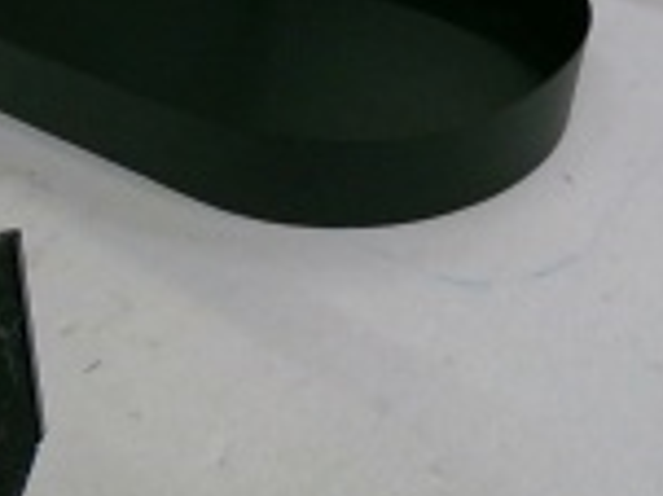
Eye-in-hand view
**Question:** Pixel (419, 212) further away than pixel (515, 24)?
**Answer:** no

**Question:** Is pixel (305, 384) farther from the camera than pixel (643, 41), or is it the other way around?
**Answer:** pixel (643, 41)

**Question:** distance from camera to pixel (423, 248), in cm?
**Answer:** 26.1

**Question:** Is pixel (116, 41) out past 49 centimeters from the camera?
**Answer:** no

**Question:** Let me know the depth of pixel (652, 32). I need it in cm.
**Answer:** 35.1

